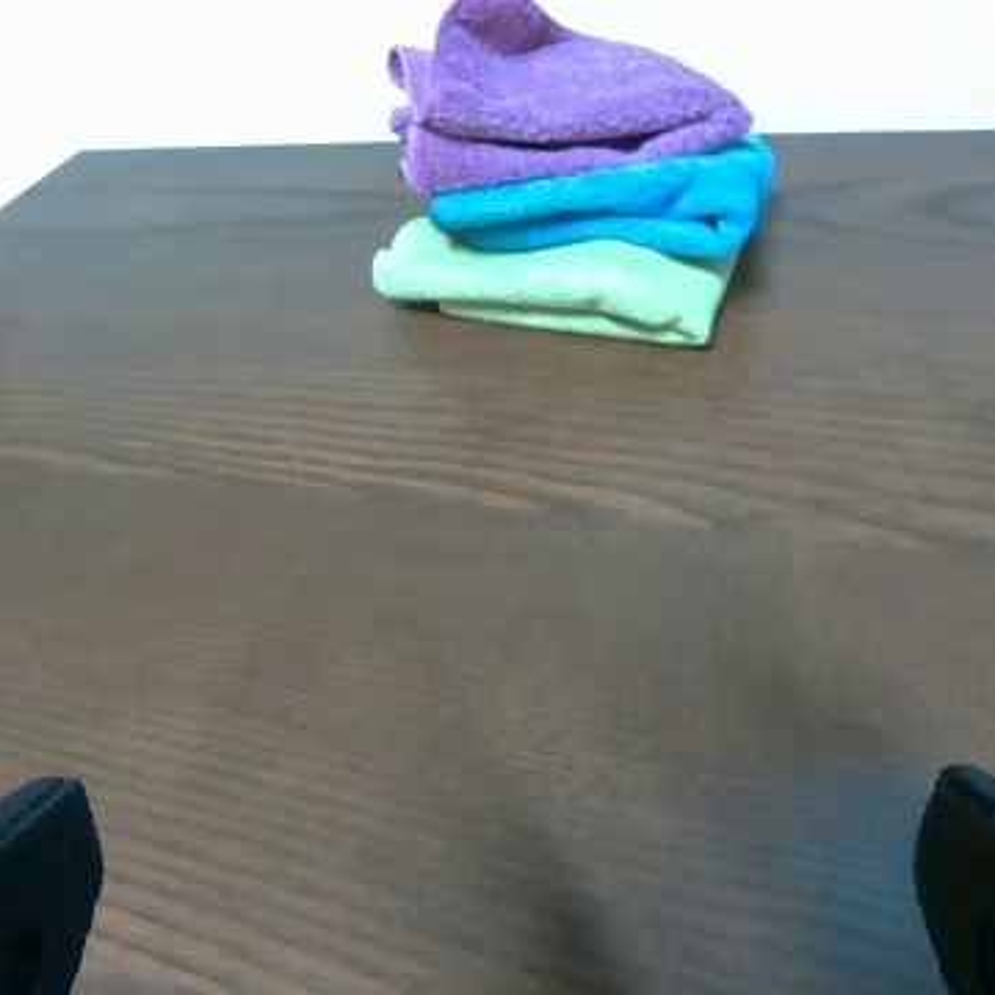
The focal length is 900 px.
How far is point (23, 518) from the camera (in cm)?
36.7
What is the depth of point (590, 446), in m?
0.355
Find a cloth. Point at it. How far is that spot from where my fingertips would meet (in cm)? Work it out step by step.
Where the fingertips would meet: at (481, 817), depth ≈ 9.5 cm
Cloth: at (590, 288), depth ≈ 38.5 cm
Forward = object depth - fingertip depth = 38.5 - 9.5 = 29.0 cm
Right of the fingertips ≈ 4.4 cm
Down from the fingertips ≈ -12.4 cm
Total distance = sqrt(forward^2 + right^2 + down^2) = sqrt(29.0^2 + 4.4^2 + (-12.4)^2) = 31.8 cm
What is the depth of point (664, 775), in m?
0.250
